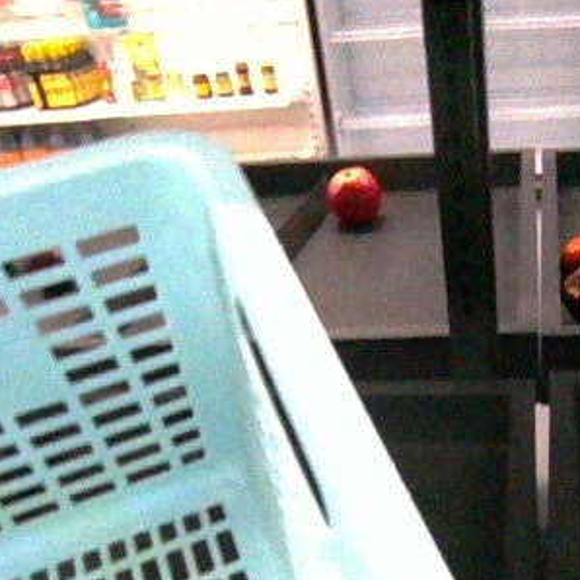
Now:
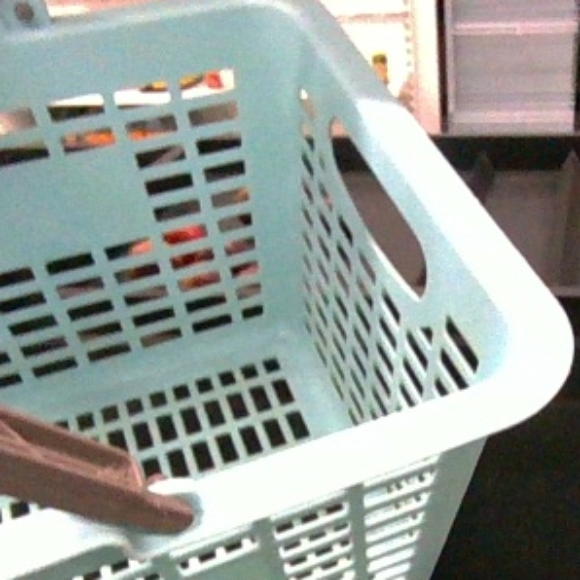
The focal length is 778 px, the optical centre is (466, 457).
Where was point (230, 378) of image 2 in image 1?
[171, 531]
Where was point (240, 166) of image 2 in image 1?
[159, 318]
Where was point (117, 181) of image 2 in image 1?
[18, 351]
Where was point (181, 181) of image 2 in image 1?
[93, 342]
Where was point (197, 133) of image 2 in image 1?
[104, 292]
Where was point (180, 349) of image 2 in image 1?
[115, 502]
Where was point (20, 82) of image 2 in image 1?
out of view
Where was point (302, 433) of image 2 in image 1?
out of view
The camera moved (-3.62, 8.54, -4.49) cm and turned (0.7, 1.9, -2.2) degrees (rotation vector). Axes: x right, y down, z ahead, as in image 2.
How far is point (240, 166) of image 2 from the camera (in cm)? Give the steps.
In image 1: (159, 318)
Lens distortion: small
With the camera's turn undone = (159, 318) rotated by (-0.7, -1.9, 2.2) degrees = (135, 314)
Disparity in y = 314 − 166 = 148 px
Pixels from centre = 314 − 457 = -143 px
Depth = (focal length × move down − pixels from centre × move ahead) / disparity = (778 × 8.54 − (-143) × (-4.49)) / 148 = (6644.12 − 642.07) / 148 = 6002.05 / 148 = 40.6 cm
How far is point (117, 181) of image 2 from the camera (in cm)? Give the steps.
In image 1: (18, 351)
Lens distortion: small
With the camera's turn undone = (18, 351) rotated by (-0.7, -1.9, 2.2) degrees = (-12, 341)
Disparity in y = 341 − 181 = 160 px
Pixels from centre = 341 − 457 = -116 px
Depth = (focal length × move down − pixels from centre × move ahead) / disparity = (778 × 8.54 − (-116) × (-4.49)) / 160 = (6644.12 − 520.84) / 160 = 6123.28 / 160 = 38.3 cm
